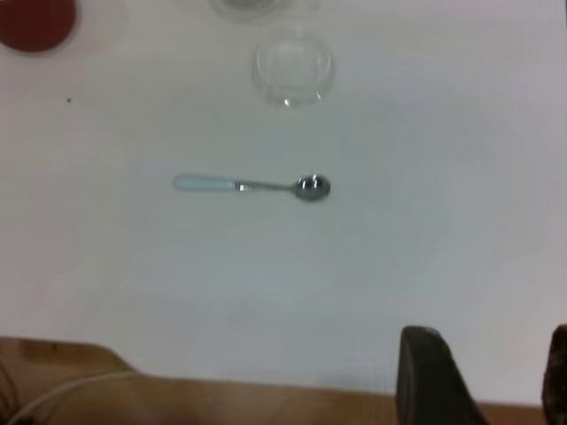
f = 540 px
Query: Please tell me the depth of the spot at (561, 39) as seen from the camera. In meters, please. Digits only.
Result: 0.555
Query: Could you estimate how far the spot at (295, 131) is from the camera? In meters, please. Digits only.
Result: 0.535
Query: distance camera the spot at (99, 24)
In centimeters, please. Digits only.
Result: 56.0
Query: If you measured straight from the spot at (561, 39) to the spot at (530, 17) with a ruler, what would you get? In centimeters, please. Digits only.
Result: 3.9
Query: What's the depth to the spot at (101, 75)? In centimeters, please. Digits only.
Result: 54.8
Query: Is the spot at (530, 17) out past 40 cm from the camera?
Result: Yes
